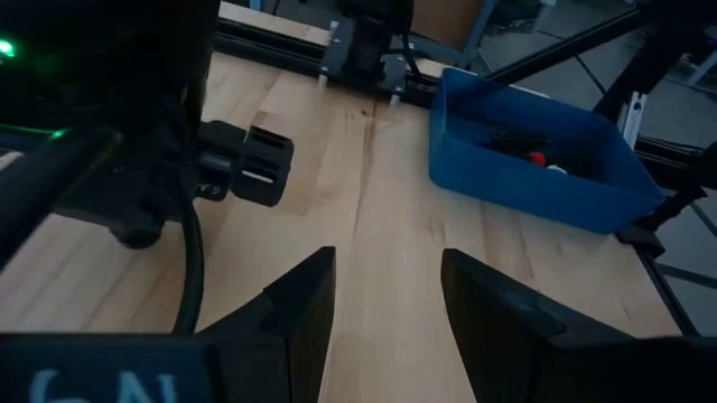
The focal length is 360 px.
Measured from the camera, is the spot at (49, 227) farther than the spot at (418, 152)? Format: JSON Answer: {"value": false}
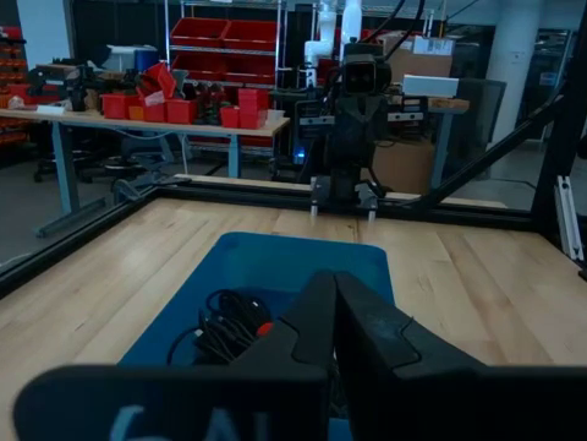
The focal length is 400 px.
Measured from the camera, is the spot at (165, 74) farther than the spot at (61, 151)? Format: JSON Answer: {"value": false}
